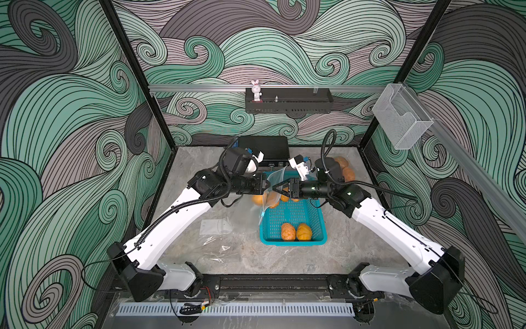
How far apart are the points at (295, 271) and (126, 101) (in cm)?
100.0
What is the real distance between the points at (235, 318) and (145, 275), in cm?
46.7
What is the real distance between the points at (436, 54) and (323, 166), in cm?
69.0
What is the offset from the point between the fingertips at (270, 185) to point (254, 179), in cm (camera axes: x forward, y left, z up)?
-8.8, 5.5, 2.7
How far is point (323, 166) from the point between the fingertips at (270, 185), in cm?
20.6
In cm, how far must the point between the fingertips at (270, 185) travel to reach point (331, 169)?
21.8
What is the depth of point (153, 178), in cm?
106.3
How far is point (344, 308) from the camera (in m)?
0.711
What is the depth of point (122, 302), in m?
0.721
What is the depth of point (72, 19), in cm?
60.6
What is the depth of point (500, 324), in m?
0.562
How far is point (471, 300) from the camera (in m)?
0.637
